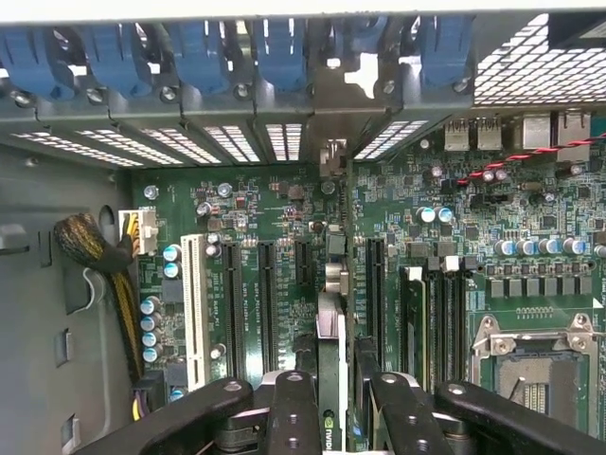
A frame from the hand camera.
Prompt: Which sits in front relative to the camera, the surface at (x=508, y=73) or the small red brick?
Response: Not in frame

Prompt: What's the spatial distance between the surface at (x=299, y=157) and the CPU socket at (x=540, y=370)? Roughly is fine.
Response: 19 centimeters

Prompt: Give a pixel on the green motherboard, and its distance along the optical axis in centimetres.
Response: (x=276, y=205), 21 centimeters

Prompt: Give the 3D distance separating the surface at (x=170, y=121) and the surface at (x=347, y=85). Roughly is fine.
Response: 5 centimeters

